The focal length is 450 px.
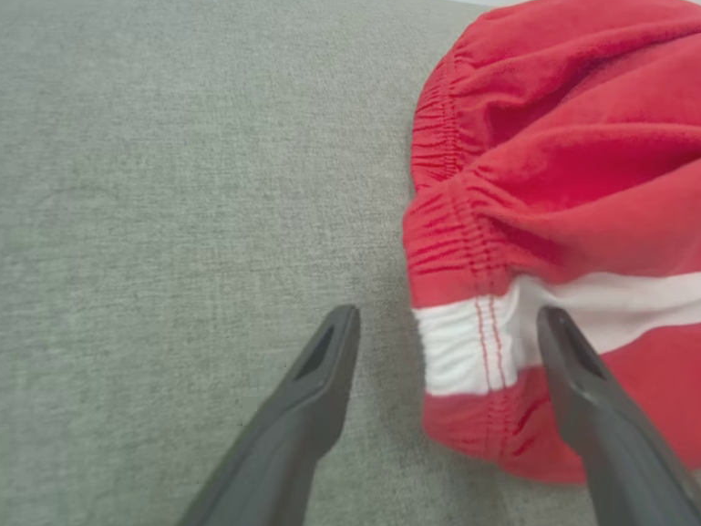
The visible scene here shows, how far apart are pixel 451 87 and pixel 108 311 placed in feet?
0.45

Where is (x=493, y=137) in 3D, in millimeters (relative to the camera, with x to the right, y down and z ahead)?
(52, -46, 160)

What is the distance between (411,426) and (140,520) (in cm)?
6.6

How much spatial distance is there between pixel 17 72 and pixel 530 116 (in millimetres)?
195

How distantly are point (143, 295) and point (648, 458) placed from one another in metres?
0.13

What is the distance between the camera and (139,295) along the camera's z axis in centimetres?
13.3

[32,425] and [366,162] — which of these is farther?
[366,162]

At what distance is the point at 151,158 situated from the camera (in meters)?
0.17

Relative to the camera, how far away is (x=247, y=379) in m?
0.12

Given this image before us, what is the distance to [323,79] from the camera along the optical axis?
0.22 metres

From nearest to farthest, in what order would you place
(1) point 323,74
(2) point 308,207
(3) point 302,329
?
1. (3) point 302,329
2. (2) point 308,207
3. (1) point 323,74

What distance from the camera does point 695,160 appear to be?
0.11m

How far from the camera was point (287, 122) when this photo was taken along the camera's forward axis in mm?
190

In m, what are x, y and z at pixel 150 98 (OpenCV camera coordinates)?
(-0.075, -0.062, 0.190)

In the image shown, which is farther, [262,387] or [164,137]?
[164,137]

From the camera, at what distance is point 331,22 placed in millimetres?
268

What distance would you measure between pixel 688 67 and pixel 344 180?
12.4 centimetres

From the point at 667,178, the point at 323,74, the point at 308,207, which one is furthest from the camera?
the point at 323,74

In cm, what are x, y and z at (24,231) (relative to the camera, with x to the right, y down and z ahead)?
(-9.2, -0.9, 14.3)

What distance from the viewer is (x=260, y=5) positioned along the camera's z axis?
27.1 centimetres

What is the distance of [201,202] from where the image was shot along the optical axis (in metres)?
0.16

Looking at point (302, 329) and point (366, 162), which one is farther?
point (366, 162)

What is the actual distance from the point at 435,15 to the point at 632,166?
240 mm
